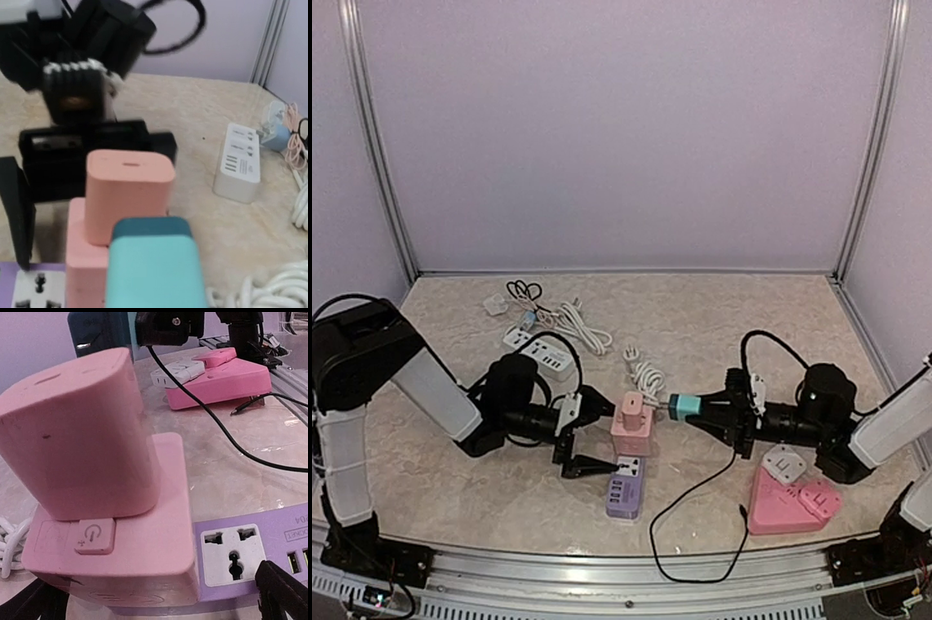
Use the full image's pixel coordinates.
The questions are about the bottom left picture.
What distance separates the point at (20, 516) from the camera? Use cm. Return JSON. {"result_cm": 21.3}
Distance of the point at (34, 387) from the lens? Use cm. Return JSON. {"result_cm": 4.9}
Which of the purple power strip at (273, 549) and the point at (194, 507) is at the front, depth-wise? Return JSON. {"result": "purple power strip at (273, 549)"}
What's the distance between the point at (287, 478) and the point at (184, 466)? Use cm. Return JSON. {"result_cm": 14.1}
